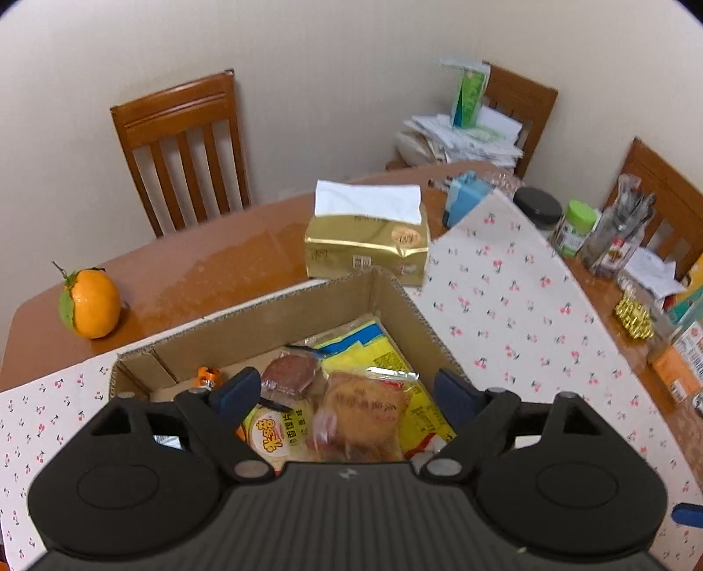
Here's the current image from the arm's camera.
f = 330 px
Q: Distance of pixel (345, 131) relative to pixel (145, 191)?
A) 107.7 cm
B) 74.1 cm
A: B
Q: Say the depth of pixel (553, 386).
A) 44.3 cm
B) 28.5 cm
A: B
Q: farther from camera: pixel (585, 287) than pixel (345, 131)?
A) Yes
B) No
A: B
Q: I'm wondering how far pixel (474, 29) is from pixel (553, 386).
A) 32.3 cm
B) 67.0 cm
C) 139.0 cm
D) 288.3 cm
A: C
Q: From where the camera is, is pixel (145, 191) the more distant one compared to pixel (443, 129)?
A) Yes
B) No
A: B
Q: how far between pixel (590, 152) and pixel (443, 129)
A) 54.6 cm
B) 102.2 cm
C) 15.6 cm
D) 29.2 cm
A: A
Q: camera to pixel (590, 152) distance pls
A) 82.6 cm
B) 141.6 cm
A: A
